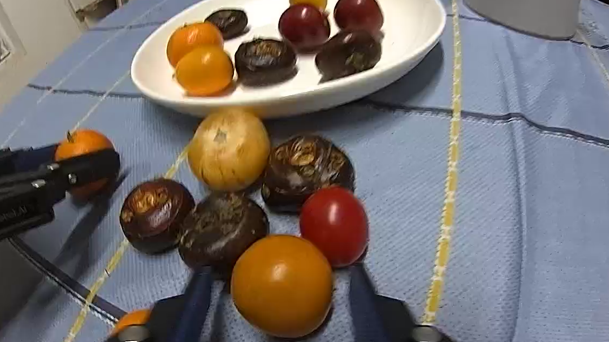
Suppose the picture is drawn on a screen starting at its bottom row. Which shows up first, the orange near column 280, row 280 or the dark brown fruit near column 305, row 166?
the orange
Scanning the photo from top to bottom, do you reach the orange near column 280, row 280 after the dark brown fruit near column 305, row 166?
yes
